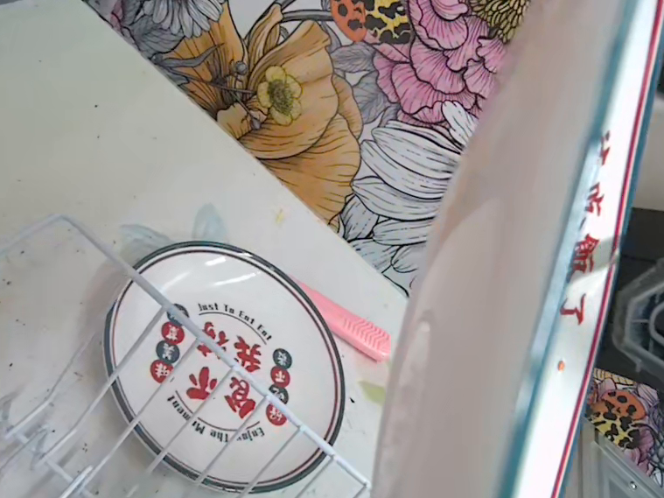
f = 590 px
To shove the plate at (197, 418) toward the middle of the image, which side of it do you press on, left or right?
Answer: Left.
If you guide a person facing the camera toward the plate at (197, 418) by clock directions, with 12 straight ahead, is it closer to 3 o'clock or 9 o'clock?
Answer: 3 o'clock.
